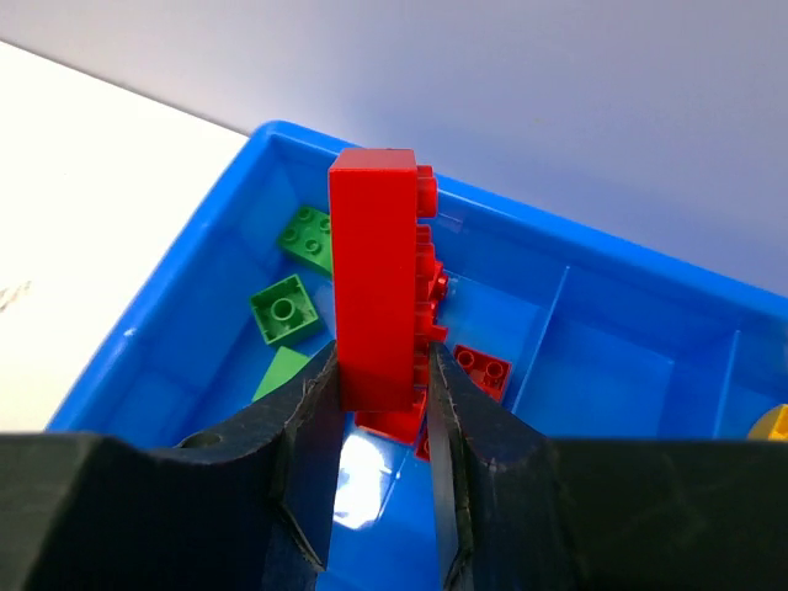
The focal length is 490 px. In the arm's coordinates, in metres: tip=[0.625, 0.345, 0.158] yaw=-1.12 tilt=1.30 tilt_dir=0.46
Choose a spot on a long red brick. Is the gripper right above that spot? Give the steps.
Long red brick: at (376, 296)
Going straight down, the gripper lands at: (386, 353)
Offset right in the picture ≈ 0.001 m
Offset up in the picture ≈ 0.002 m
Picture right, in the arm's axes = (cos(yaw), sin(yaw)) = (cos(-1.12), sin(-1.12)) = (0.436, -0.900)
Picture up, in the arm's axes = (-sin(yaw), cos(yaw)) = (0.900, 0.436)
Move = offset right × picture right + offset up × picture up = 0.001 × (0.436, -0.900) + 0.002 × (0.900, 0.436) = (0.002, 0.000) m
Goal = tip + move = (0.625, 0.345) + (0.002, 0.000) = (0.627, 0.345) m
Distance to move = √(0.002² + 0.000²) = 0.002 m
Lined up (within 0.02 m)? 0.002 < 0.02, so yes
